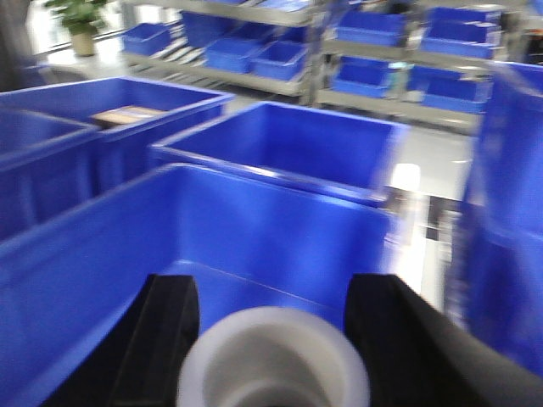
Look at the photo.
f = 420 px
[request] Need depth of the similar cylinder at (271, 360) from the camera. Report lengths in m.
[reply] Approximately 0.110 m.
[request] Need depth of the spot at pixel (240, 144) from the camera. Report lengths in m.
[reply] Approximately 0.884 m.
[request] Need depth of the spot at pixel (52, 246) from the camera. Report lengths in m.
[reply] Approximately 0.407 m.
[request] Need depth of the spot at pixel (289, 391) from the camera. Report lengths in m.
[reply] Approximately 0.110 m.
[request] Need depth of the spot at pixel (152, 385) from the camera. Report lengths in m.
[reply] Approximately 0.077 m.
